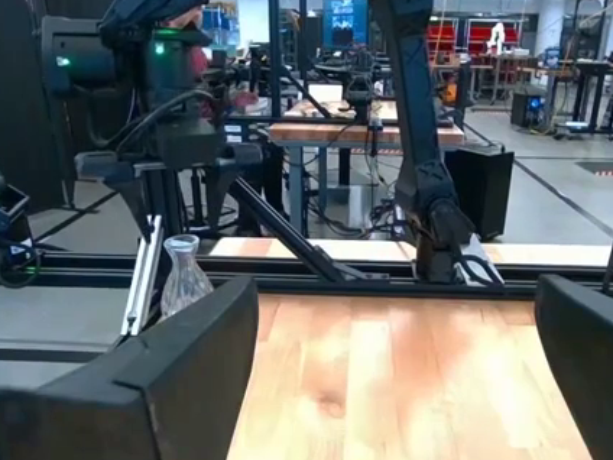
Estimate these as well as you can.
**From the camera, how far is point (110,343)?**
About 57.7 centimeters.

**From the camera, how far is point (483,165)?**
About 255.6 centimeters.

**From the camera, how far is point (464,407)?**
About 43.2 centimeters.

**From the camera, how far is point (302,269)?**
About 69.6 centimeters.

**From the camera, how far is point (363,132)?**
About 201.8 centimeters.

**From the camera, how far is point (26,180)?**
About 372.8 centimeters.

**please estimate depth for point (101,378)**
It's roughly 6.5 centimeters from the lens.

